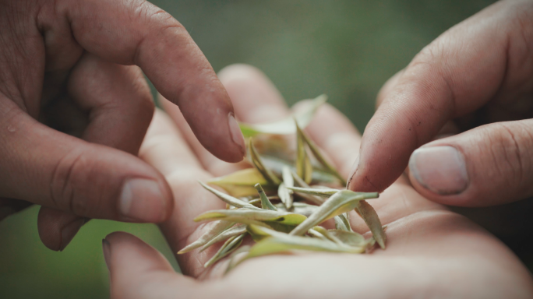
[INFO] the tea leaf at column 298, row 245 camera range: 0.122 m
[INFO] point column 90, row 171 camera range: 0.138 m
[INFO] point column 226, row 244 camera range: 0.145 m
[INFO] point column 234, row 153 camera range: 0.166 m
[INFO] point column 434, row 86 camera range: 0.171 m
[INFO] spatial distance point column 434, row 86 to the tea leaf at column 298, row 245: 0.086 m
